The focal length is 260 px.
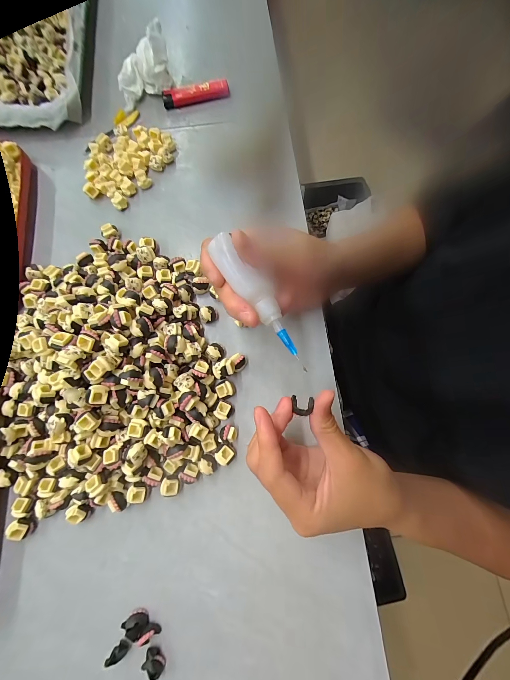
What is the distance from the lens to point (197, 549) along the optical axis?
0.218 m

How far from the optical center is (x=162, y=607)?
209 millimetres

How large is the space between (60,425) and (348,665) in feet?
0.941

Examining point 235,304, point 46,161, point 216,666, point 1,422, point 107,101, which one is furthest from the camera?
point 107,101

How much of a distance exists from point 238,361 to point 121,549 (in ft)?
0.601

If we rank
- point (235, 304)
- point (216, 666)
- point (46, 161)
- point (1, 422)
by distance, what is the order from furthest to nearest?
point (46, 161) → point (1, 422) → point (216, 666) → point (235, 304)

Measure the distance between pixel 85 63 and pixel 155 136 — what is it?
136 millimetres

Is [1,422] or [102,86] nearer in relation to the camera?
[1,422]

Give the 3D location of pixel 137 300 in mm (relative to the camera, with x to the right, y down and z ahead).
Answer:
(-102, -35, 229)

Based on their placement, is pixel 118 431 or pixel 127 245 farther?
pixel 127 245

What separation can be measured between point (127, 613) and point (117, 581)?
0.078 feet

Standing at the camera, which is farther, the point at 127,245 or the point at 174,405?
the point at 127,245

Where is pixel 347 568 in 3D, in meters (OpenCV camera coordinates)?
(0.076, 0.188, 0.216)

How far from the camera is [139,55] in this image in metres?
0.302

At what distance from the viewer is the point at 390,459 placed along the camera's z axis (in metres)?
0.327

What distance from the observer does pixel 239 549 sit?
0.717ft

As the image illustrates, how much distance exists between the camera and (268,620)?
20.7cm

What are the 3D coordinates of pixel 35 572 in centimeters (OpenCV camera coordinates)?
(-18.2, 19.2, 21.7)

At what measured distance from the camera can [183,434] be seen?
0.731 ft

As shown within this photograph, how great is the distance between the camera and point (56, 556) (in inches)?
8.58

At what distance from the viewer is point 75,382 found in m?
0.200

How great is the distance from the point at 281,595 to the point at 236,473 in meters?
0.099

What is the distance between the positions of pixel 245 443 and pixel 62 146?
0.395 metres
